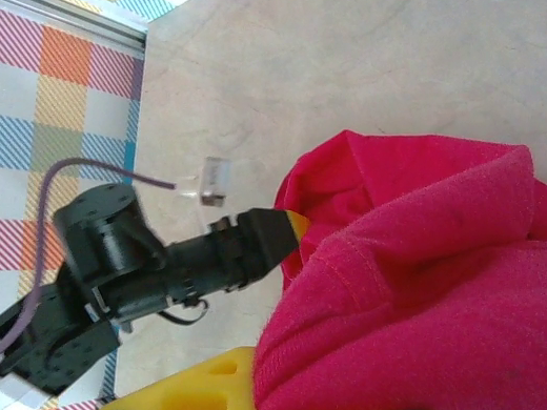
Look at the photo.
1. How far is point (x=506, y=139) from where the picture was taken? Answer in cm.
33.1 cm.
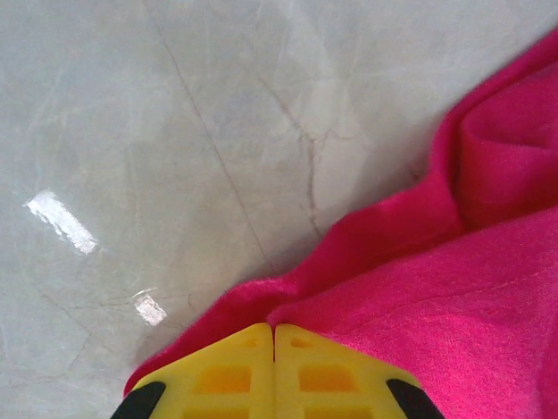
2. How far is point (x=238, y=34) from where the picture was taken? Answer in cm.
7.7 cm.
